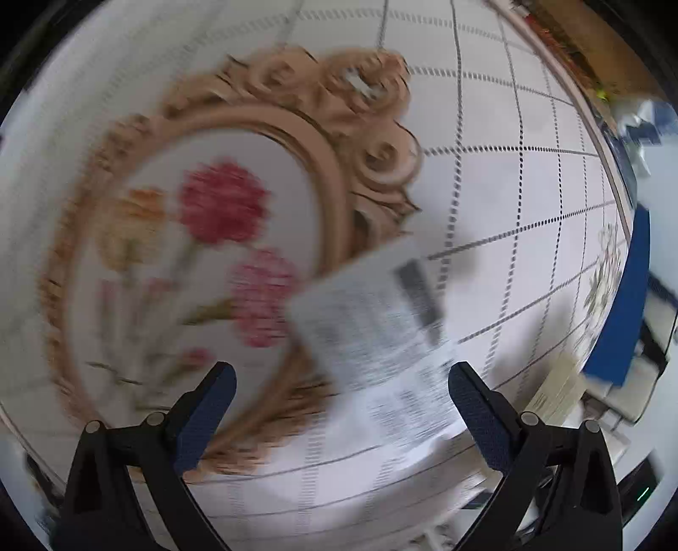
[INFO] camera range to the spot at pixel (487,210) (centimetres): 16
[INFO] depth of the spot at pixel (393,81) (centimetres): 13
[INFO] the spot at pixel (497,335) to the spot at pixel (393,81) dist (centimetres): 20
[INFO] the spot at pixel (398,369) camera distance (centimetres): 16
